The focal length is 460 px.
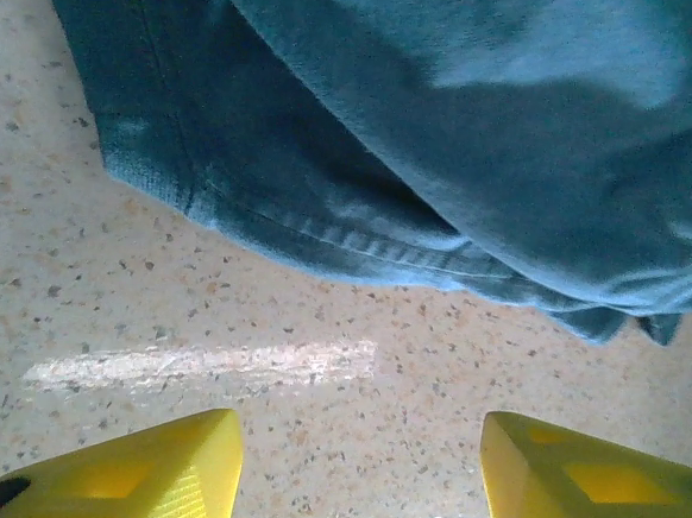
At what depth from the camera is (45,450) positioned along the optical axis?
13.2 cm

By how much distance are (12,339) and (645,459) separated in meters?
0.143

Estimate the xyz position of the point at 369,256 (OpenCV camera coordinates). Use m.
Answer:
(0.007, -0.001, 0.143)

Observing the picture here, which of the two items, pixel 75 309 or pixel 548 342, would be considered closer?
pixel 75 309

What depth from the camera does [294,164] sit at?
0.128 meters

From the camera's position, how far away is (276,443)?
0.164m

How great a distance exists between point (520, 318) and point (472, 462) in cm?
7.2

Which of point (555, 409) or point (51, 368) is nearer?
point (51, 368)

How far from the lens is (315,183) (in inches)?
5.12

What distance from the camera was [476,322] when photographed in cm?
18.4

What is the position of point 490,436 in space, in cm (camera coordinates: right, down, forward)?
(2.8, 3.4, 8.7)

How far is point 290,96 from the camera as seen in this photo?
123 mm

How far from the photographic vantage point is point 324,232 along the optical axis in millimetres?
135

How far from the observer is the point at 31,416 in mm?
128

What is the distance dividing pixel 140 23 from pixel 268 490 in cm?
15.3

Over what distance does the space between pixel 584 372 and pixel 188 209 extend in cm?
20.0

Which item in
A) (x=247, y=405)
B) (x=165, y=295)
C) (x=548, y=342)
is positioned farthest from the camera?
(x=548, y=342)

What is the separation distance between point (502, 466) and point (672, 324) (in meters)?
0.189

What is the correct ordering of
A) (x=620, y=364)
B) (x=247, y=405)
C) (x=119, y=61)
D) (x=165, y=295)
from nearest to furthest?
1. (x=119, y=61)
2. (x=165, y=295)
3. (x=247, y=405)
4. (x=620, y=364)

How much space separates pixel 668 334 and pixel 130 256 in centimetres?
24.0

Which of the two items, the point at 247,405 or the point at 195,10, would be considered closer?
the point at 195,10

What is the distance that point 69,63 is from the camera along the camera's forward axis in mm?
108

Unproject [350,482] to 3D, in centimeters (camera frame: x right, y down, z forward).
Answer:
(0.2, 9.0, 18.4)
